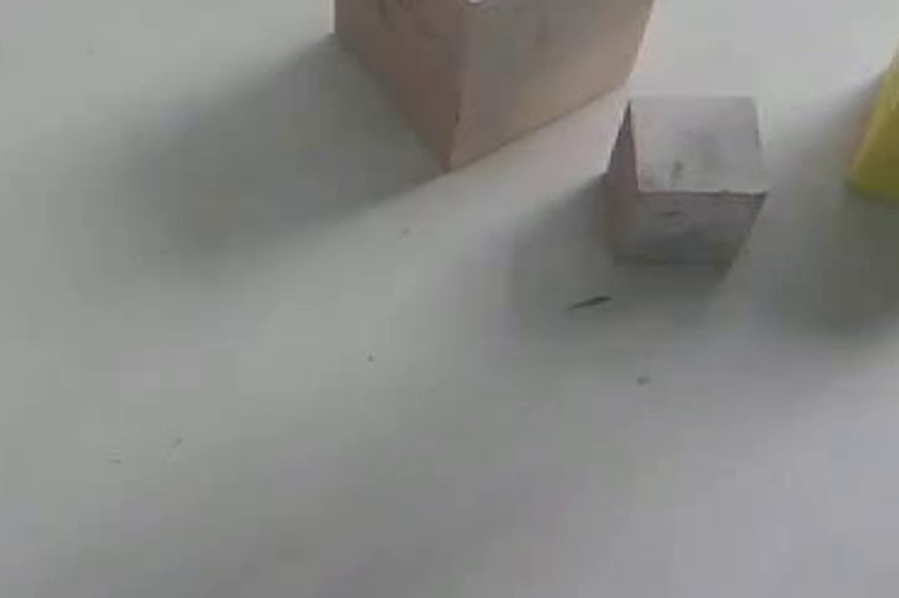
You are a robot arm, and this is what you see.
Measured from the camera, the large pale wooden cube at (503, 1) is three hundred sixty-eight millimetres away.
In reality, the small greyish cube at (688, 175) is fifty-four millimetres wide.
